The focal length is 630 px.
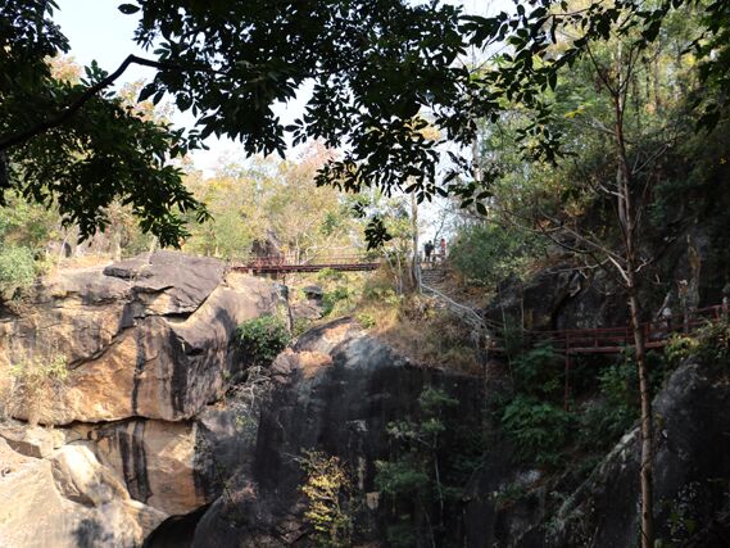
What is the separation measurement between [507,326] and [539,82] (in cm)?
1049

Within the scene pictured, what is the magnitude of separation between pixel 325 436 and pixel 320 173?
35.5 feet

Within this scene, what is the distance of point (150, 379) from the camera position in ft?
58.7

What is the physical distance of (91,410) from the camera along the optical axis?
17855 mm

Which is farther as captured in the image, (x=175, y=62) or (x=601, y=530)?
(x=601, y=530)

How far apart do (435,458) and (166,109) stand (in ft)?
51.2

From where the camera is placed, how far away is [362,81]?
3241 mm

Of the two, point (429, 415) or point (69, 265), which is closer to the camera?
point (429, 415)

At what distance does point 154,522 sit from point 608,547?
13154 millimetres

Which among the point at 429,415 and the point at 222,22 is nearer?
the point at 222,22

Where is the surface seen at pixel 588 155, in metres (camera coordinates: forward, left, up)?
(12.62, -4.48, 2.37)

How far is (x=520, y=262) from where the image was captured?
1378cm

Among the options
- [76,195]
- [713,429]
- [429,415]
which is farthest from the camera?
[429,415]

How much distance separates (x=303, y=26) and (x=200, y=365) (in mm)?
16383

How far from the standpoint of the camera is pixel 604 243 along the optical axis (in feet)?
43.4

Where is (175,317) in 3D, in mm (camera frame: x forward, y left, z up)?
(18493, 5491, -1263)

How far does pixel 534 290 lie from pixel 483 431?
3.34 meters

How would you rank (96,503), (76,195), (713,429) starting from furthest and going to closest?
(96,503) > (713,429) > (76,195)

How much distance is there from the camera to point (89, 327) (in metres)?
18.1

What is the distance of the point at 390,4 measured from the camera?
136 inches

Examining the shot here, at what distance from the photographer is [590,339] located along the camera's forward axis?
11.8 meters

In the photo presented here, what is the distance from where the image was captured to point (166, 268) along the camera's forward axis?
62.5 ft

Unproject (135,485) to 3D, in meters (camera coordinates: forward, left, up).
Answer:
(17.64, 6.33, -5.84)
